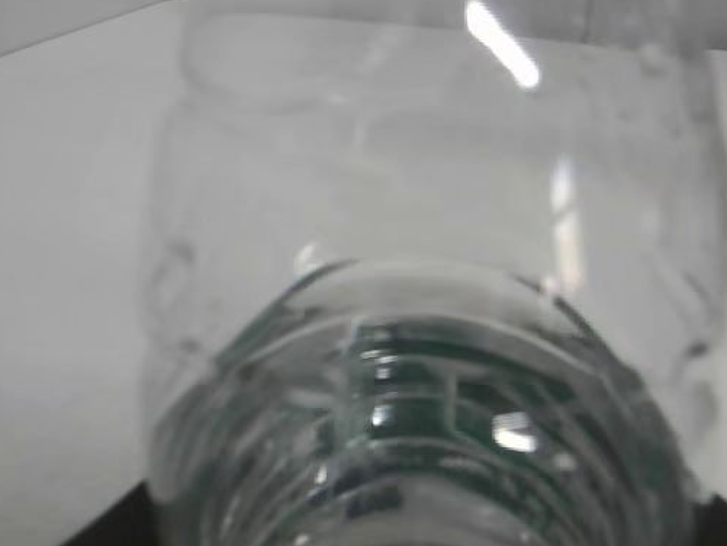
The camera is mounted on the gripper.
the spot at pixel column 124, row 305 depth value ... 10.5 in.
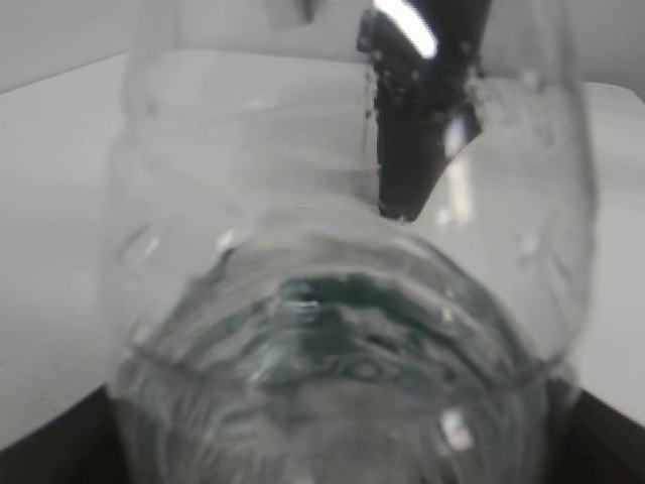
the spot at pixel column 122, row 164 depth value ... 13.8 in.
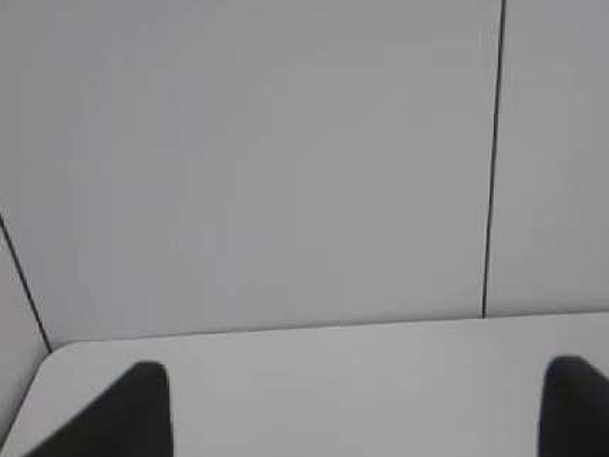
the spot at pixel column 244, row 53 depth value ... 19.9 in.
